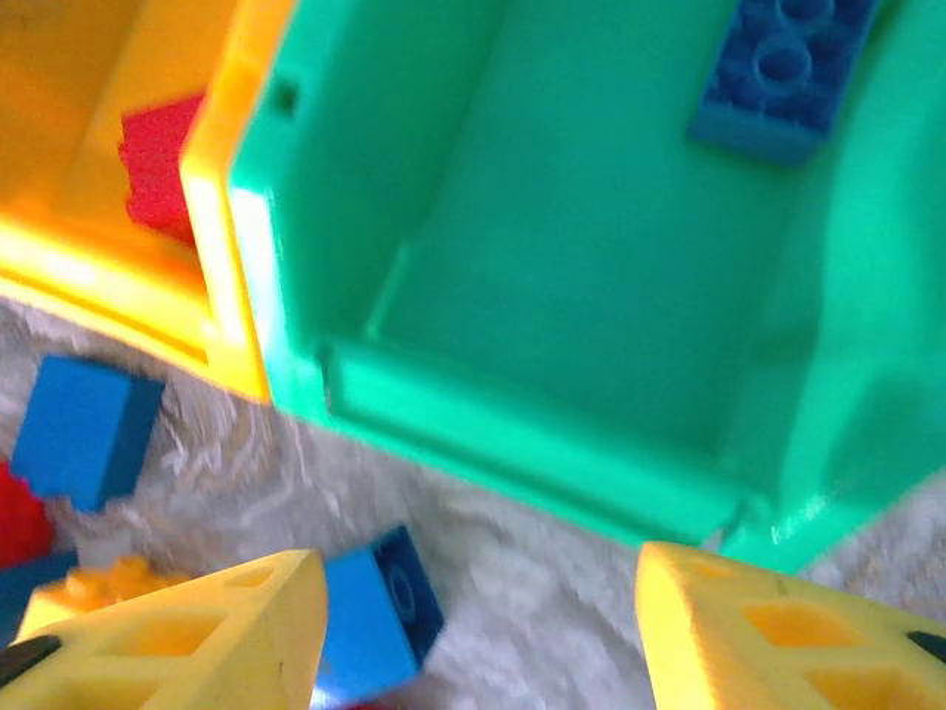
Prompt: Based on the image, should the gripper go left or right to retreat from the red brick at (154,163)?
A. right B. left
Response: A

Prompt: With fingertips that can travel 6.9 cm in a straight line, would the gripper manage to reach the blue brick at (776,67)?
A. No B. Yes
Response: A

